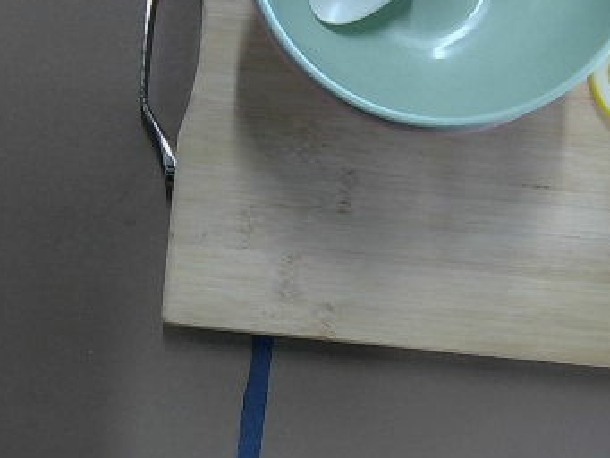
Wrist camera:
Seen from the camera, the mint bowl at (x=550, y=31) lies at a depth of 0.30 m.
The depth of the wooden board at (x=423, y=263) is 0.35 m.
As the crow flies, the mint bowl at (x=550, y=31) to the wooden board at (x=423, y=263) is 0.10 m.
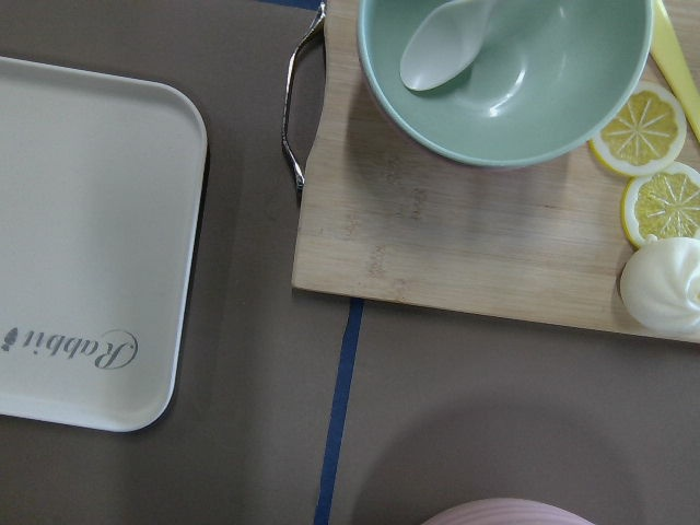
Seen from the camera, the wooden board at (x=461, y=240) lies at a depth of 0.32 m.
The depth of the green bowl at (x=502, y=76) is 0.29 m.
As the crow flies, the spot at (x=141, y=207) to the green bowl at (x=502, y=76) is 0.23 m.
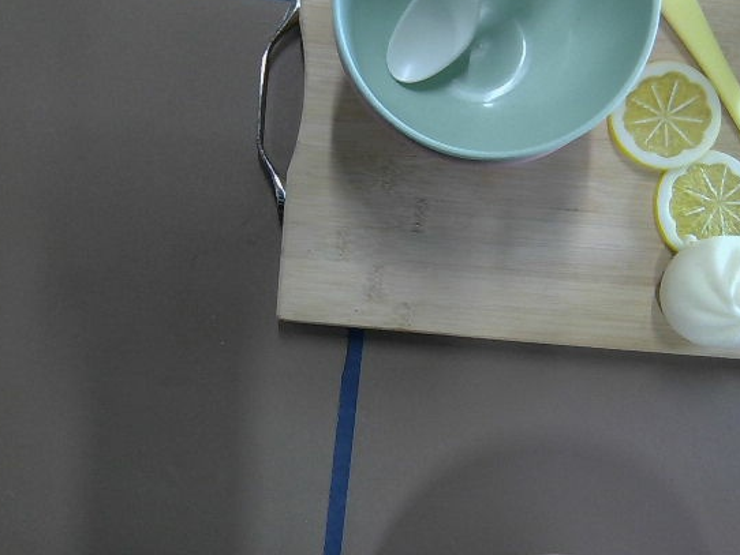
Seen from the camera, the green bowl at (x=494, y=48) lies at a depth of 0.32 m.
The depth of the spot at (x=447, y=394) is 0.35 m.
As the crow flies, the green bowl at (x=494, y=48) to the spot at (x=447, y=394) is 0.18 m.
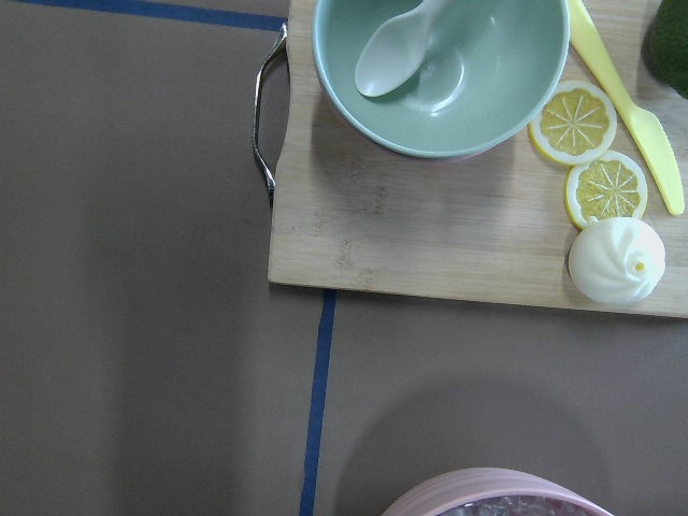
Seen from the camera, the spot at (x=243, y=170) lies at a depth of 0.34 m.
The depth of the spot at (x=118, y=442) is 0.34 m.
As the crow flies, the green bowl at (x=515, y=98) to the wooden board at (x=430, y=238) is 0.10 m.
